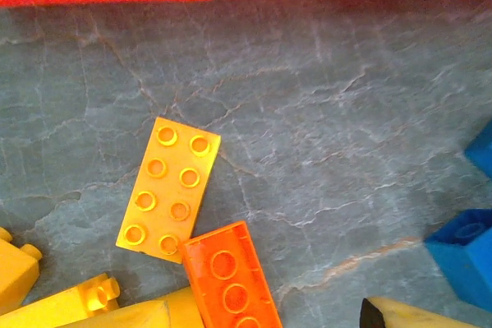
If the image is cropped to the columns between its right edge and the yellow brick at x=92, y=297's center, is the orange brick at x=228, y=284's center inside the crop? Yes
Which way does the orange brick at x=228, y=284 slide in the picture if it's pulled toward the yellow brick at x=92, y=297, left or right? Left
